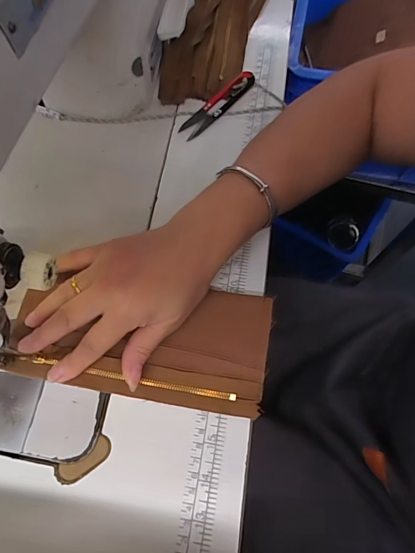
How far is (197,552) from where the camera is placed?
0.821 feet

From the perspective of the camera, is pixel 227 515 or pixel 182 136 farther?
pixel 182 136

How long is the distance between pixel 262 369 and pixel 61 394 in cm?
15.9

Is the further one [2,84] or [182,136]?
[182,136]

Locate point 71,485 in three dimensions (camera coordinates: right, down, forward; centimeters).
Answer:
(-10.0, 15.2, 26.5)

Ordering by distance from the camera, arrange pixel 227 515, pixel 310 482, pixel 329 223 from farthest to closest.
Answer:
pixel 329 223
pixel 310 482
pixel 227 515

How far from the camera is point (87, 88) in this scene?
14.11 inches

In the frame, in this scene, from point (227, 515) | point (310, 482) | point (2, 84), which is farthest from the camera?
point (310, 482)

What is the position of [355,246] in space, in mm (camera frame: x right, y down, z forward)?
(305, -61, 804)

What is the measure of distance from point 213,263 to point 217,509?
175 millimetres

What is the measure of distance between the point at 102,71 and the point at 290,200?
0.207m

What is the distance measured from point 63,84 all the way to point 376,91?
0.905 feet

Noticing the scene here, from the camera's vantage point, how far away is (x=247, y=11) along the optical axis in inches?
17.97

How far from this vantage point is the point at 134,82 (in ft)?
1.219

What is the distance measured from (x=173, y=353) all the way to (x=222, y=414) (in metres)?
0.061

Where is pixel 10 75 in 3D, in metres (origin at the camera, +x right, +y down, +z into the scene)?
(-0.097, -0.098, 0.181)

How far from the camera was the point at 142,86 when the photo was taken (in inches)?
14.99

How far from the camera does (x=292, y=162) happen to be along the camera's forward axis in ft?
1.027

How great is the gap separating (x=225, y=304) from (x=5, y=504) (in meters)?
0.223

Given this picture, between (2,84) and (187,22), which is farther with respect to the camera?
(187,22)

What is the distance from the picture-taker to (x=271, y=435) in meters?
0.391

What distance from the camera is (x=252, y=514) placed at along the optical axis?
0.340 m

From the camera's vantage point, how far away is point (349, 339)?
17.67 inches
